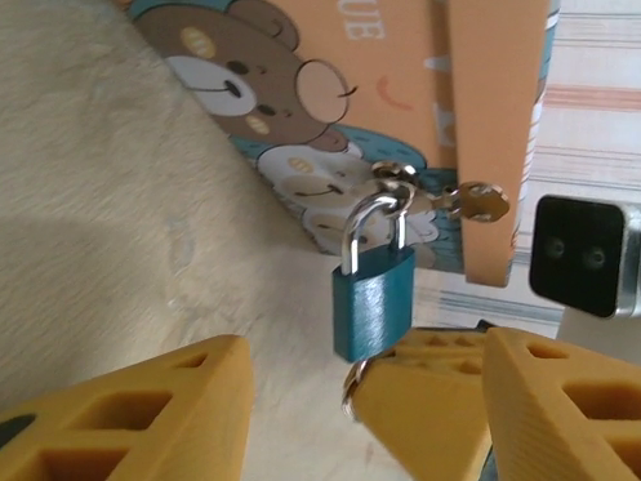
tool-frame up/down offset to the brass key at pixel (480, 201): Up: 1.0 centimeters
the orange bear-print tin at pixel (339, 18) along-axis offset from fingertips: 2.0 centimeters
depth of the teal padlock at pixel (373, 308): 12.1 centimeters
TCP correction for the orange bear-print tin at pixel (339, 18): Left: 0.6 centimeters; up: 5.8 centimeters
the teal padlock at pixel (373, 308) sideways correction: Right: 0.1 centimeters
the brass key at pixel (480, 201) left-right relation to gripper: Right
